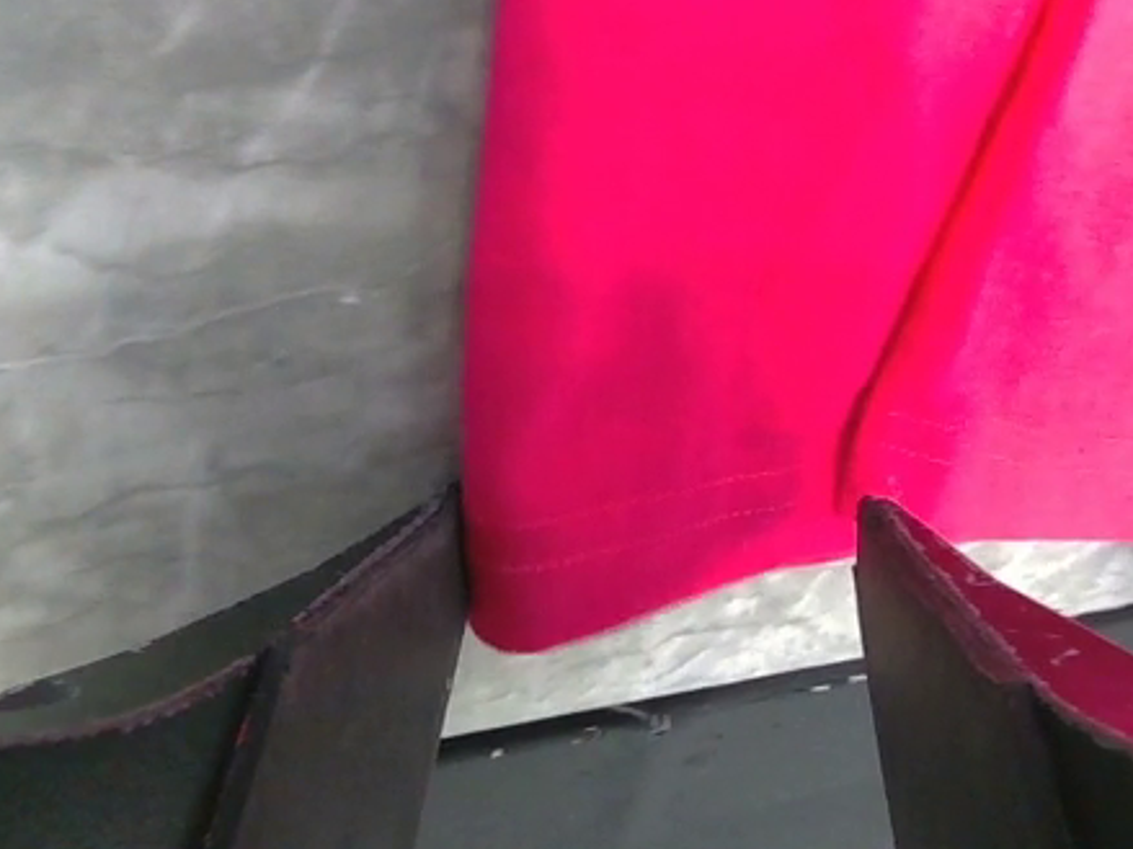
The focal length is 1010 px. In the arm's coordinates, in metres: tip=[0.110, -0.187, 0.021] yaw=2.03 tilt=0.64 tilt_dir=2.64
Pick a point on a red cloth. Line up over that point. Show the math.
Red cloth: pixel (956, 117)
Going straight down, the gripper lands at: (649, 504)
Error right in the image ≈ 0.056 m
Error up in the image ≈ 0.049 m
Image right, in the arm's axes = (cos(yaw), sin(yaw)) = (cos(2.03), sin(2.03)) = (-0.443, 0.896)
Image up, in the arm's axes = (-sin(yaw), cos(yaw)) = (-0.896, -0.443)
Move = error right × image right + error up × image up = 0.056 × (-0.443, 0.896) + 0.049 × (-0.896, -0.443) = (-0.069, 0.028) m
Goal = tip + move = (0.110, -0.187) + (-0.069, 0.028) = (0.041, -0.159) m
Length of the move = √((-0.069)² + 0.028²) = 0.074 m
Already lined up (within 0.02 m)? 0.074 ≥ 0.02, so no
